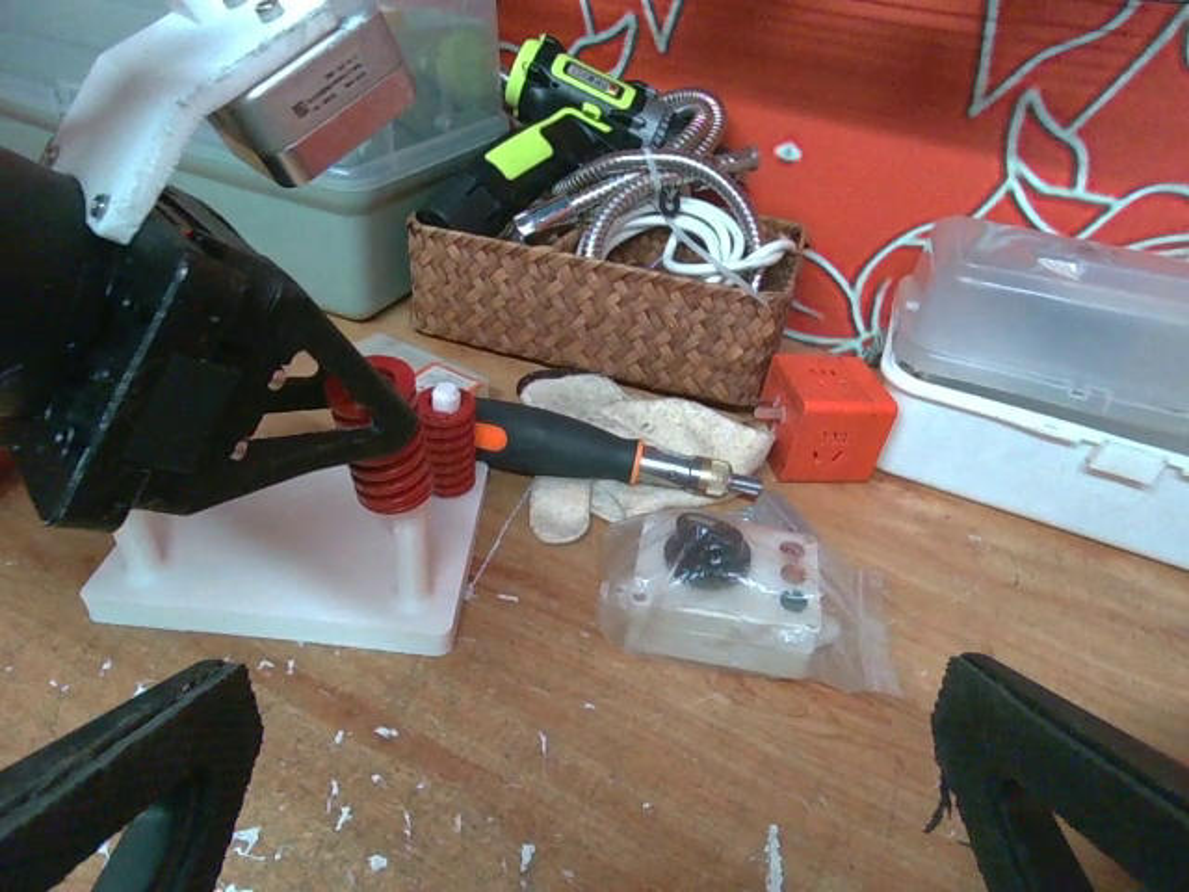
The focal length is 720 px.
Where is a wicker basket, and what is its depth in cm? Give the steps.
Position in the image: (621, 320)
Endpoints: (413, 313), (788, 313)
Span in pixels = 788 − 413 = 375 px
Physical span ≈ 26.0 cm
Distance = focal length × physical span ÷ span in pixels = 720 × 26.0 ÷ 375 = 49.9 cm
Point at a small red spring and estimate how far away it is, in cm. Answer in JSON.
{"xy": [448, 428], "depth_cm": 34.8}
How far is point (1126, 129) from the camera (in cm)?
47.1
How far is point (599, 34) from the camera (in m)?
0.583
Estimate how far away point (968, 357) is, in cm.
40.3
